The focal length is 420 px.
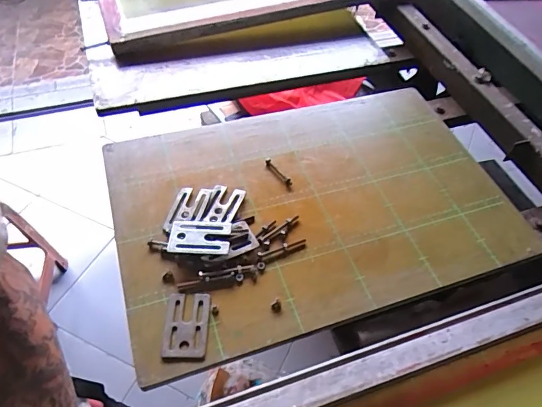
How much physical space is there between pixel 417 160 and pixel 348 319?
1.016 feet

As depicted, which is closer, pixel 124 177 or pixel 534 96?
pixel 124 177

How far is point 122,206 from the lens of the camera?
0.631m

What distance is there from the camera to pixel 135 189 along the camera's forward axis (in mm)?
646

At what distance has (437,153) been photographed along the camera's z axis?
72.0 cm

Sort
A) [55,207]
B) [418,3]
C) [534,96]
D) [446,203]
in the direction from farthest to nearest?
[55,207] → [418,3] → [534,96] → [446,203]

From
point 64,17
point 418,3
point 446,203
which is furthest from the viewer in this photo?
point 64,17

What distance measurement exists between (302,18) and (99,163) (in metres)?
1.254

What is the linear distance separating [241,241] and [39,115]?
1703 millimetres

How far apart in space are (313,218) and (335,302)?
13.2 centimetres

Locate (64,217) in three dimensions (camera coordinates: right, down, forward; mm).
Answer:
(-785, 55, 1648)

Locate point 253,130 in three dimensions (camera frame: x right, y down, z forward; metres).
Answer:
(-0.030, -0.128, 0.744)

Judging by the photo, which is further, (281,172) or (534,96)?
(534,96)

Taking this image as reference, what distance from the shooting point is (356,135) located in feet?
2.423

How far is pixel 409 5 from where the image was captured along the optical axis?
37.26 inches

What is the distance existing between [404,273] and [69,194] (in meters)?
1.484

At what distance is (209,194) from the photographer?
63.4 cm

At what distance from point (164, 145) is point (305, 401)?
1.497ft

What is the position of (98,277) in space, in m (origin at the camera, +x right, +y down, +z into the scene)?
(-0.625, 0.270, 1.560)

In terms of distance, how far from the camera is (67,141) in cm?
189.2

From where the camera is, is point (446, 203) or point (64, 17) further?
point (64, 17)

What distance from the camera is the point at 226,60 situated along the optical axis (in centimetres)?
88.4

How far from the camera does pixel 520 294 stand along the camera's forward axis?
50.9cm
